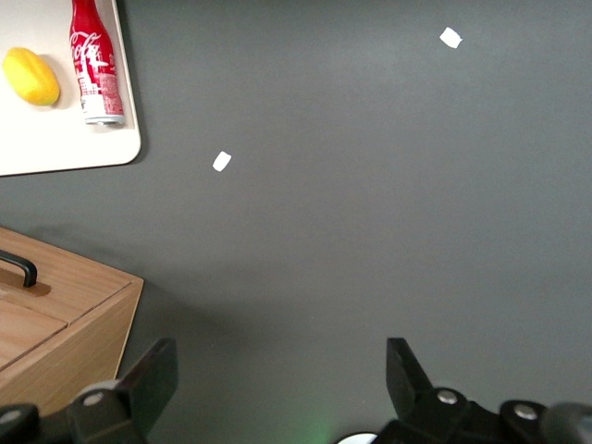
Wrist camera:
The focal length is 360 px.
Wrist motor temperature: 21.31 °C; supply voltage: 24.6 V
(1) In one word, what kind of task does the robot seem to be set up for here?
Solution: Tidying
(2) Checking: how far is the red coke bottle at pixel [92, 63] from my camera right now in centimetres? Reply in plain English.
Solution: Roughly 47.9 cm from the viewpoint.
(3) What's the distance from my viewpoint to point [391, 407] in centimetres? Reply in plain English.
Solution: Around 62.1 cm.
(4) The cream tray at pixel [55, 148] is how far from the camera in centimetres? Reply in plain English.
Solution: Roughly 54.9 cm from the viewpoint.
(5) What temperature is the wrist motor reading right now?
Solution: The wrist motor temperature is 21.31 °C.
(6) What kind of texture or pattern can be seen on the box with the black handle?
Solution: Light brown wood grain
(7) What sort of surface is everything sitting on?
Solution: Everything is on a plain, dark grey surface.
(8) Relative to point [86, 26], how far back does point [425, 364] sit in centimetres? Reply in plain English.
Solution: Point [425, 364] is farther by 13.0 cm.
